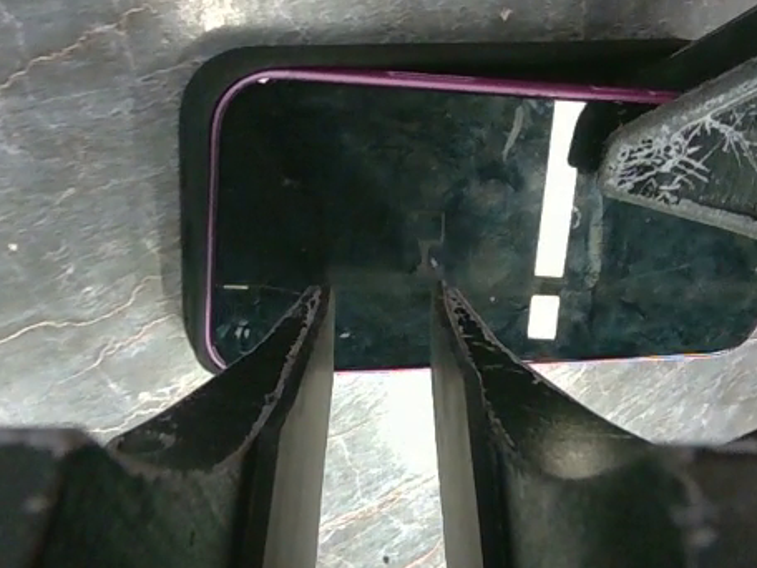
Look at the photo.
<question>What's the distance from my viewpoint to the purple-edged dark-screened phone near 395,183, in centimetres? Digits only.</question>
<answer>15.0</answer>
<question>teleop check: sideways distance from claw to the purple-edged dark-screened phone near 395,183, in centimetres? Digits only. Count right as positive.</question>
<answer>+0.3</answer>
